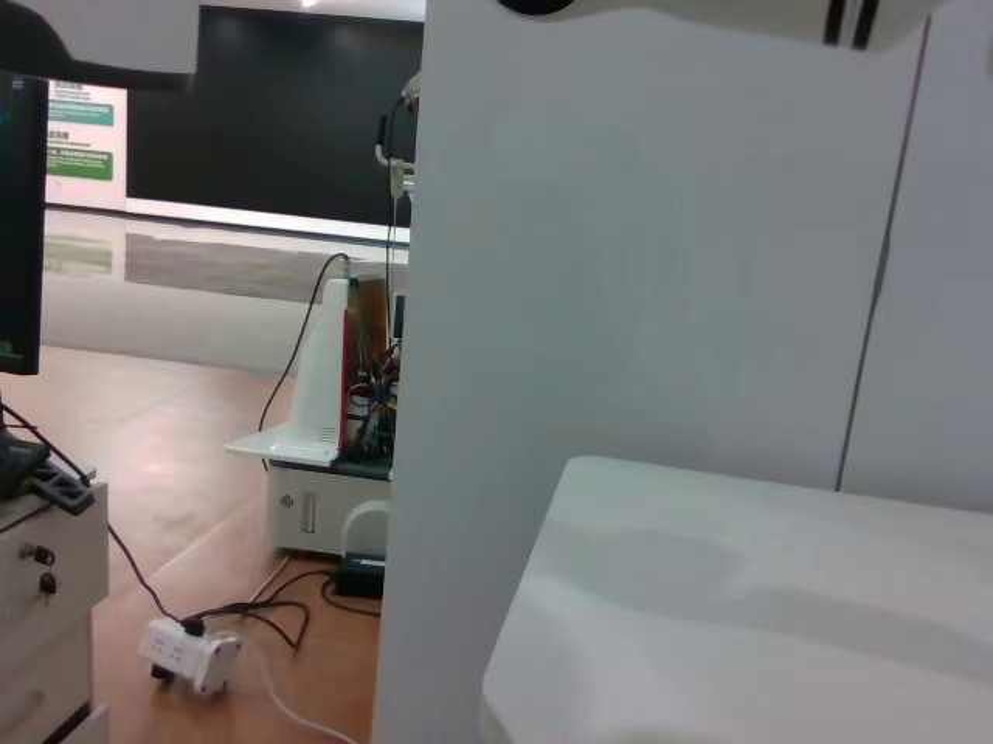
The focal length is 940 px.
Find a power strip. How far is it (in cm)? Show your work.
Location: (202, 659)
Endpoints: (143, 642), (231, 671)
Span in the image = √((231 − 143)² + (671 − 642)²) = 93 px
Physical span ≈ 15.6 cm
Distance from the camera = focal length × physical span / span in the image = 940 × 15.6 / 93 = 157.7 cm
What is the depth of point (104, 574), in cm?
113.9
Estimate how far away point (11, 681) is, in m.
1.002
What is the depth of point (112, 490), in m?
2.339
